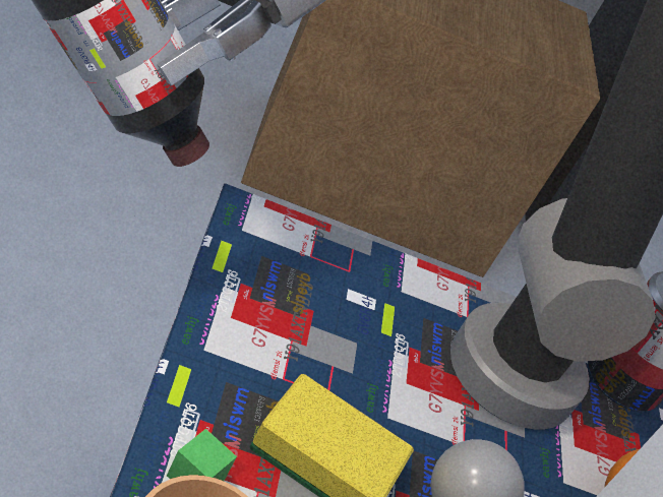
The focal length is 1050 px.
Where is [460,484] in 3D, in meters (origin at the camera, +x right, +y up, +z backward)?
(0.088, -0.162, -0.723)

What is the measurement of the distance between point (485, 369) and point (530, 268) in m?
0.09

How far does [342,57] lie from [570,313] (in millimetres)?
1281

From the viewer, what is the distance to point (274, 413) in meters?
0.73

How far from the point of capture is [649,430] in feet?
3.02

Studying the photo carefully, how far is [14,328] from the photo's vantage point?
1.70m

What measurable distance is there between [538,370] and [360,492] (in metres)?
0.21

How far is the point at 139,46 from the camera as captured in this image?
64.7 centimetres

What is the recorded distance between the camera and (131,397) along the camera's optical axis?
5.535 ft

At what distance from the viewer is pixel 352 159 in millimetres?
2128

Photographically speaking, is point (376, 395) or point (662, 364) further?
point (662, 364)

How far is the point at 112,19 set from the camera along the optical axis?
633mm

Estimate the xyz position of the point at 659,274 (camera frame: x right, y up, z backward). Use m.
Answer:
(0.281, -0.023, -0.901)

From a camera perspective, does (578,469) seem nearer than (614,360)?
Yes

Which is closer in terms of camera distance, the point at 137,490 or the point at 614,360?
the point at 137,490

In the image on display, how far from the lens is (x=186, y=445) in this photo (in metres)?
0.69

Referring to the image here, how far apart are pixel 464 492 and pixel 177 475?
7.71 inches
